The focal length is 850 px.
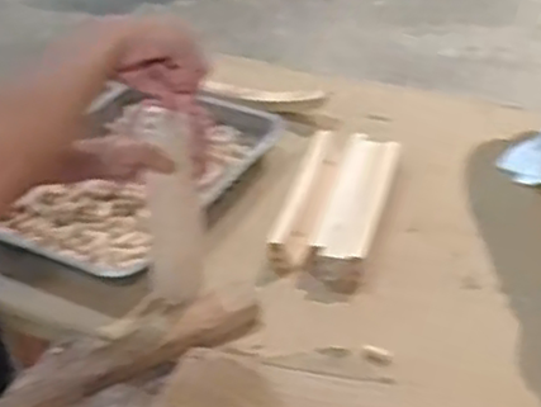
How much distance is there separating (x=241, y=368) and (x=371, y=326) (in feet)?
0.525

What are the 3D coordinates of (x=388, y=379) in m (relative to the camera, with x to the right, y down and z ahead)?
(0.127, 0.190, 0.894)

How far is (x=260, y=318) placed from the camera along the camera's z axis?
96.2 cm

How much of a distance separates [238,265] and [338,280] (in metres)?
0.165

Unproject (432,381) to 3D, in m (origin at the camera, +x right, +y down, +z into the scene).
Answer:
(0.174, 0.190, 0.887)

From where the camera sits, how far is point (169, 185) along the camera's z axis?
86.1 centimetres

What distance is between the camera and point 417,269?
1.018 m

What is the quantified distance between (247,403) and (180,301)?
179 millimetres

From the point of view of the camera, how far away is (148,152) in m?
0.838

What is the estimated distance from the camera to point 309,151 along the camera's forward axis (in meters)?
1.199

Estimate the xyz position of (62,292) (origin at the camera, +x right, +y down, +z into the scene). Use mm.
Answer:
(-259, 112, 1067)

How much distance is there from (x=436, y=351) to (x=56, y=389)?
41.0cm

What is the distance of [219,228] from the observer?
1.145m

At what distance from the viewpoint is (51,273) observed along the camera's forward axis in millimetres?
1066

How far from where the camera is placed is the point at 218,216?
3.815 feet

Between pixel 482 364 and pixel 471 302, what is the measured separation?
0.315 feet

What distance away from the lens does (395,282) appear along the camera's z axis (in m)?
1.004
